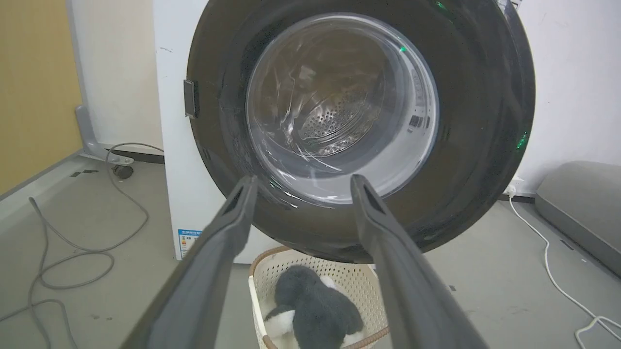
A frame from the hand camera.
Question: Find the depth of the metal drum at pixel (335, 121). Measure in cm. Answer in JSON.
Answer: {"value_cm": 52.8}

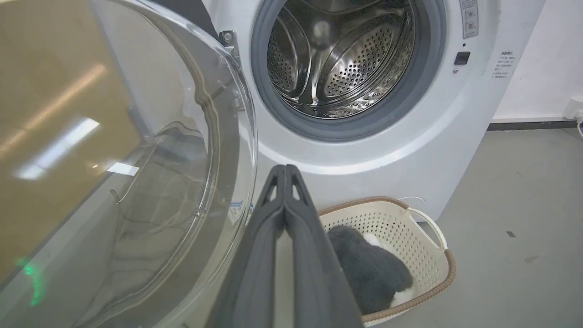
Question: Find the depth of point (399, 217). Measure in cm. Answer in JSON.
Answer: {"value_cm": 56.0}

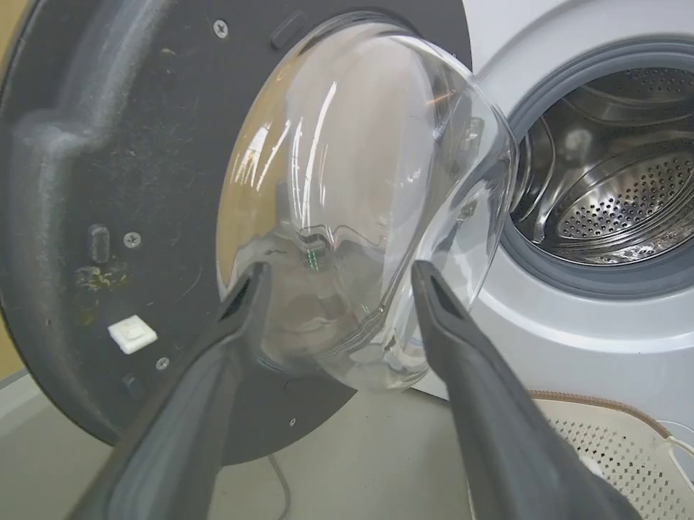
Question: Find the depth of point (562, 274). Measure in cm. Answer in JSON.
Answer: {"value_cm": 53.5}

